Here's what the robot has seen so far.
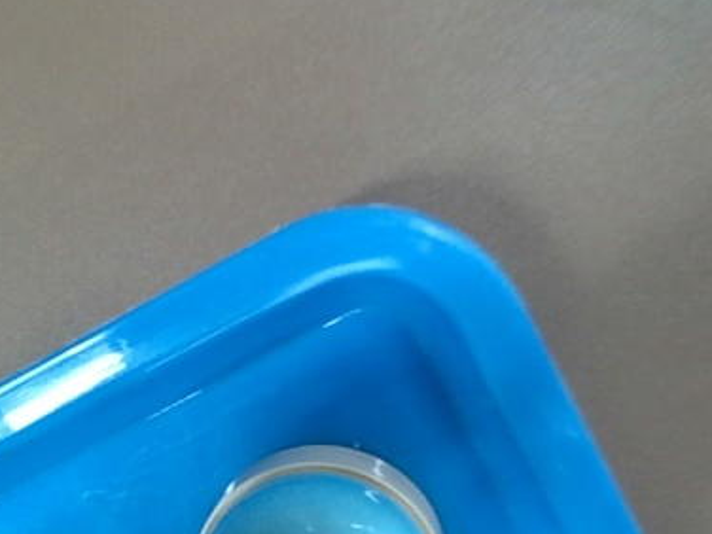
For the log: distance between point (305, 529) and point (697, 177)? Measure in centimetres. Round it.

13

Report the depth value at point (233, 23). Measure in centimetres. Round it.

19

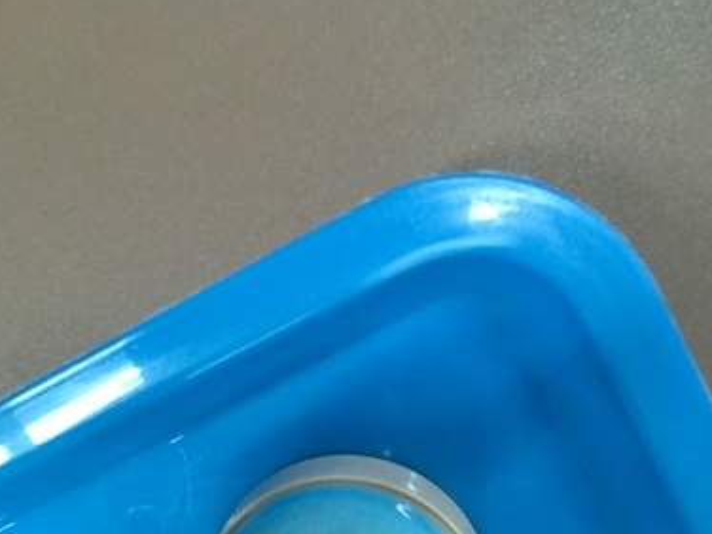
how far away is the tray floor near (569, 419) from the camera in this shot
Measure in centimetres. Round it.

16

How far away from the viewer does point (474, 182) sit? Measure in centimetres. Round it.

13

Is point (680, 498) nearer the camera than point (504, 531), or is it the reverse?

point (680, 498)

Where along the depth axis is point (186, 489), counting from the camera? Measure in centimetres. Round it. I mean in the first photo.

19

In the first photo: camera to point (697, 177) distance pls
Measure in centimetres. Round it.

18

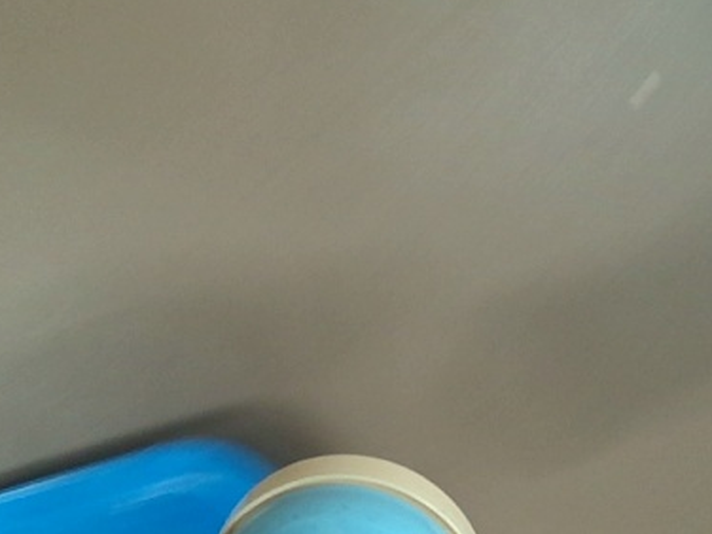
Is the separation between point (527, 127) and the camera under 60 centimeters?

Yep.

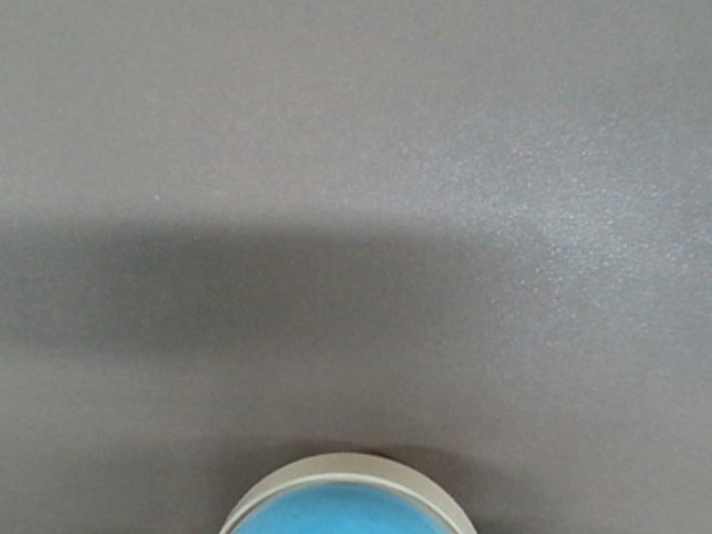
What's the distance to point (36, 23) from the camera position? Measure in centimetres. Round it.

18

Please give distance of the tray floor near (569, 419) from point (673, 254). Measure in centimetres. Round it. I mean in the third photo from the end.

4

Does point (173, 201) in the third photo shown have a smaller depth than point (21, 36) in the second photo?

Nope.

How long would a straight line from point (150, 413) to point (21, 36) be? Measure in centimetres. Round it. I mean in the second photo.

9

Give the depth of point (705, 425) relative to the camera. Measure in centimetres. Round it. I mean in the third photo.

27

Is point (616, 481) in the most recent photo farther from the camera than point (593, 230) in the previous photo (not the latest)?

Nope.

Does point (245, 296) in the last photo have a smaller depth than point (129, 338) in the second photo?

Nope.

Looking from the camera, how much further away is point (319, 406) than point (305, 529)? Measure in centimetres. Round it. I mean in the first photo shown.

3

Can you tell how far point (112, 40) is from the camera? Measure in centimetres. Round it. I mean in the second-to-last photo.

26

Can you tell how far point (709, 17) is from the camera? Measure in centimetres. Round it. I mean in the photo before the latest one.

26

